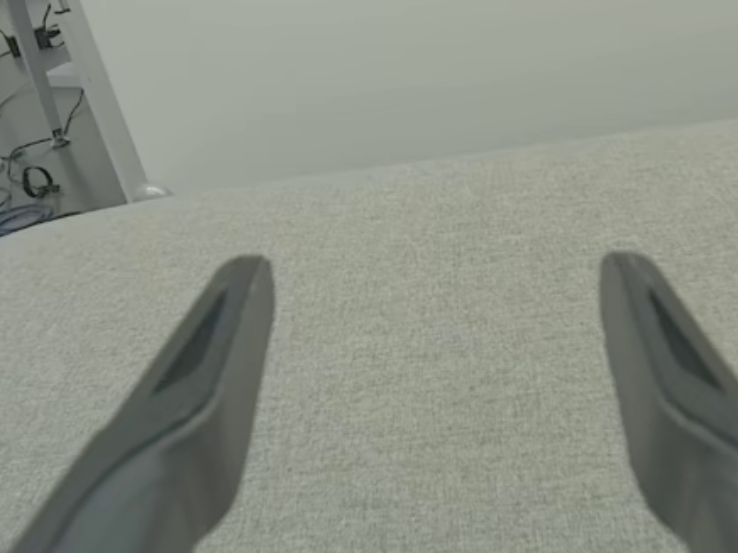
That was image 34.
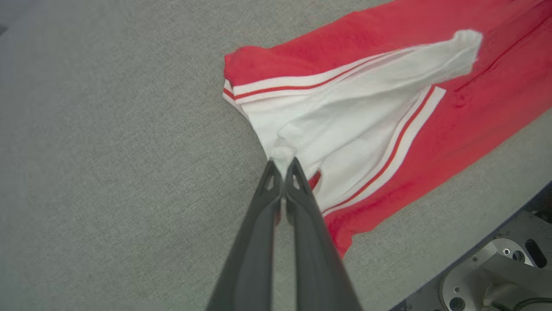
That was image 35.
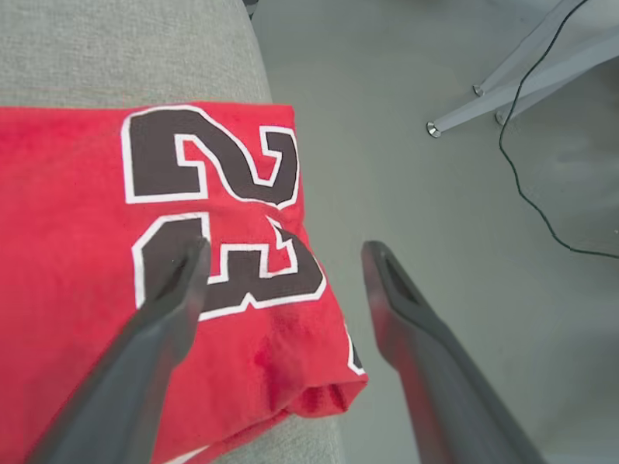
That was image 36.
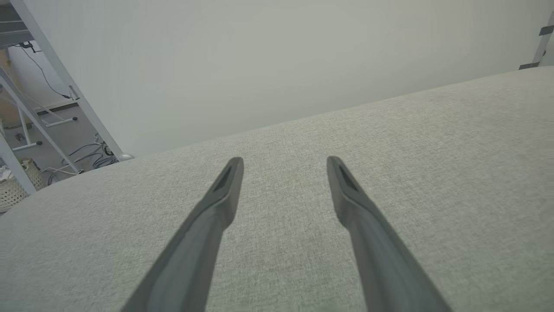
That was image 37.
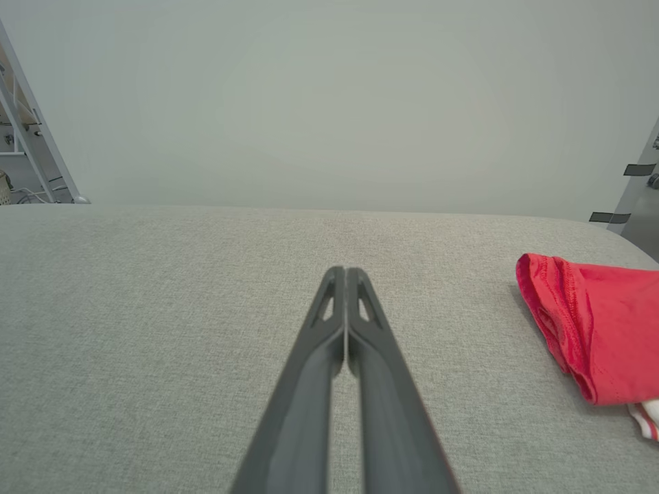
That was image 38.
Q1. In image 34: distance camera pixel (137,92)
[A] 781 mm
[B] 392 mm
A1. A

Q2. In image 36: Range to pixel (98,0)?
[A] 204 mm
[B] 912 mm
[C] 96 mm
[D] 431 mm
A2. A

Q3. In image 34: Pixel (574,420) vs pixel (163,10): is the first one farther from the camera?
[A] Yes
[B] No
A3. B

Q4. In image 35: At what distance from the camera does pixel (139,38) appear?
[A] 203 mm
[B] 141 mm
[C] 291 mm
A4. A

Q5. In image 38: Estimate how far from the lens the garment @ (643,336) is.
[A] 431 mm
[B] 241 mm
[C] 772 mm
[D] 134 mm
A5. B

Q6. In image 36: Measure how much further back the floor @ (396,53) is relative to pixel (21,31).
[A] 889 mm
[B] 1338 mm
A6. A

